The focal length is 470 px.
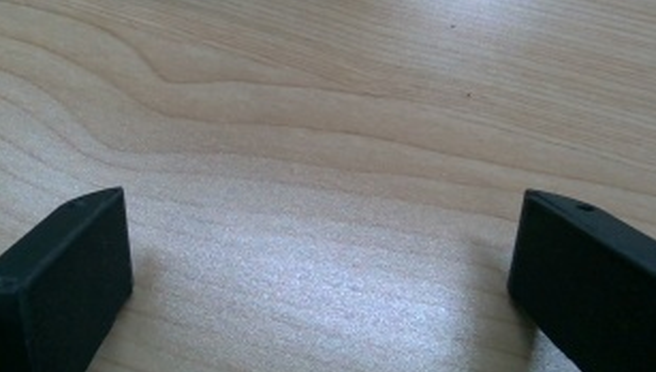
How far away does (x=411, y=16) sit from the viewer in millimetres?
144

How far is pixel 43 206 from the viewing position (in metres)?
0.103

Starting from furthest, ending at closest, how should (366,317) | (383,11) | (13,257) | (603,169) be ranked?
(383,11), (603,169), (366,317), (13,257)

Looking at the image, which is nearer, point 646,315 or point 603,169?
point 646,315

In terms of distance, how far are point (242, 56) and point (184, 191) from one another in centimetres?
4.5

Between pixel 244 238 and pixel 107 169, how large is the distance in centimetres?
3.9

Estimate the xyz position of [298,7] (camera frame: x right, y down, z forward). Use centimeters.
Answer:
(-0.9, -5.5, 14.2)

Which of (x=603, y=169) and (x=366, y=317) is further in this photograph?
(x=603, y=169)

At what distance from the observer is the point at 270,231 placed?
0.107 m

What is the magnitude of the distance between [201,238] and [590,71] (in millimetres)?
117

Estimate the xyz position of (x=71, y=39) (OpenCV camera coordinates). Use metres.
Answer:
(-0.075, -0.043, 0.129)

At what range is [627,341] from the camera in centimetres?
6.8

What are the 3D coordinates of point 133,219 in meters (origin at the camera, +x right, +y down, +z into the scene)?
(-0.046, 0.008, 0.105)

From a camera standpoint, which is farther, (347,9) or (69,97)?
(347,9)

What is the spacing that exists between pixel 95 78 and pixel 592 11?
150mm

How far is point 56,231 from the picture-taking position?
6.7cm

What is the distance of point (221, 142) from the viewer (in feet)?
0.383

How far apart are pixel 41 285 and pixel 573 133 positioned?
0.127m

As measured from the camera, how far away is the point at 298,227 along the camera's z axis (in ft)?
0.353

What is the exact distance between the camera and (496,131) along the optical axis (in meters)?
0.126

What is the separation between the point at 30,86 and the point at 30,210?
0.128 feet

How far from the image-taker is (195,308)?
0.316 feet

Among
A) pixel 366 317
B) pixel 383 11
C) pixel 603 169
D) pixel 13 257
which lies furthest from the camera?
pixel 383 11
